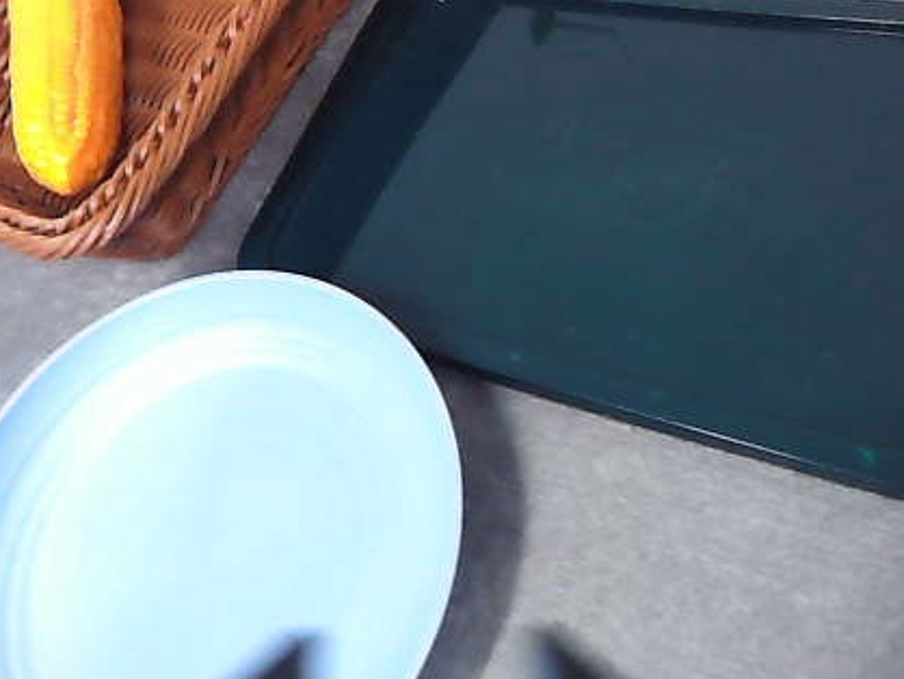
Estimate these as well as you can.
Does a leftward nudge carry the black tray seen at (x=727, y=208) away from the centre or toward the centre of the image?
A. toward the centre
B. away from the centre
A.
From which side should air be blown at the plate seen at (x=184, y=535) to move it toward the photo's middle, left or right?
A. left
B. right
A.
